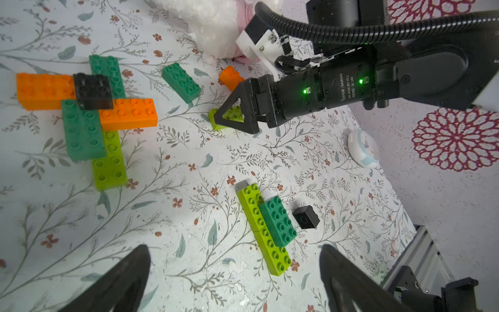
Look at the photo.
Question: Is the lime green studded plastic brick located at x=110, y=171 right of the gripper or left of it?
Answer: Confirmed: left.

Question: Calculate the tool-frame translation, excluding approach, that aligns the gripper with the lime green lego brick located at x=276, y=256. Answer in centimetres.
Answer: Move the gripper 5.8 centimetres right and 15.8 centimetres down.

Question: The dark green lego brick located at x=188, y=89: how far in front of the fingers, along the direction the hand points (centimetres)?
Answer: That'd be 24.7 centimetres.

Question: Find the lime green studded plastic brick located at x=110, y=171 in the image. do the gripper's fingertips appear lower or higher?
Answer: In the image, the gripper's fingertips appear lower than the lime green studded plastic brick located at x=110, y=171.

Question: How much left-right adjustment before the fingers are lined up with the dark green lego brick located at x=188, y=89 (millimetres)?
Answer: From here, 83 millimetres left.

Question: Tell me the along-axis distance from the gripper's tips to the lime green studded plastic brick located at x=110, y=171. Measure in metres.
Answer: 0.115 metres from the fingertips.

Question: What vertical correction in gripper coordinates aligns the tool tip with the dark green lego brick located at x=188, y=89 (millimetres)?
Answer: It's 46 millimetres up in the gripper's frame.

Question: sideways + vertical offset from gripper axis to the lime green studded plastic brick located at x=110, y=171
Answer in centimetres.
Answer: Move 15.1 centimetres left and 2.3 centimetres down.

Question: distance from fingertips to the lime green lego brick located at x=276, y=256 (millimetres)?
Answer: Close to 199 millimetres.

